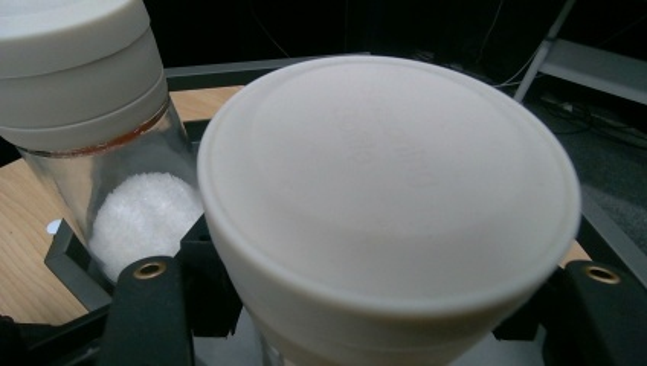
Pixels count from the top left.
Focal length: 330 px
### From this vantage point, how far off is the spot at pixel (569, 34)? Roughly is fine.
164cm

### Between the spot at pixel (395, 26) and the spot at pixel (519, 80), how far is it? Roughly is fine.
73cm

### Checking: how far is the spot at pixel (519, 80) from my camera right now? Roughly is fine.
176cm

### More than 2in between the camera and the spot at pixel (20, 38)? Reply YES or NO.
YES

